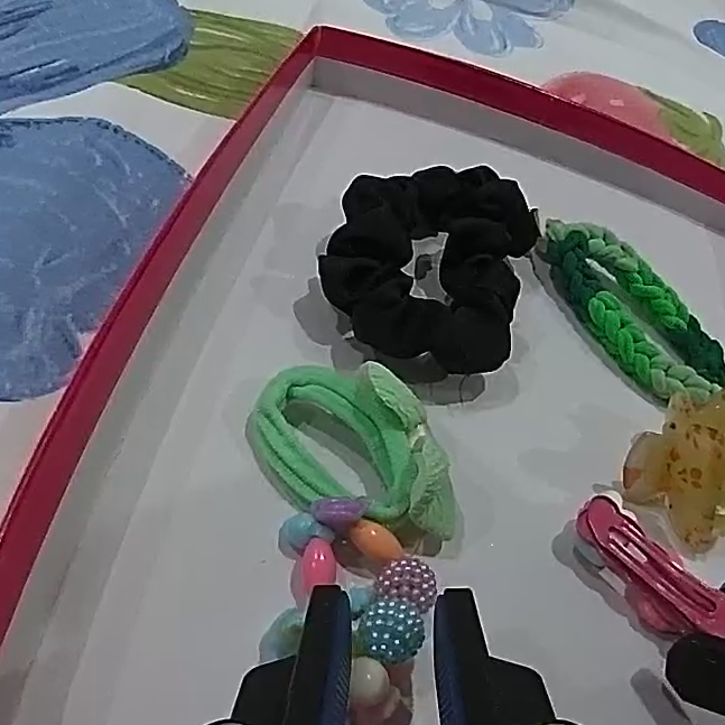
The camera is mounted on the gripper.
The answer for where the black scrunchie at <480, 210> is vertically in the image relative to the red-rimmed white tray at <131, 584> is up.
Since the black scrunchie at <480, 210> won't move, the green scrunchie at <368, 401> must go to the right in the image to meet it.
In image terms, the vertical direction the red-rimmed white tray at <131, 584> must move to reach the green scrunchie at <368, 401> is up.
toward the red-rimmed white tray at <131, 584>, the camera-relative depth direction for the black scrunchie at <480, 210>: closer
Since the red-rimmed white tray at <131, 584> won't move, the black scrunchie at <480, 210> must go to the left in the image to meet it.
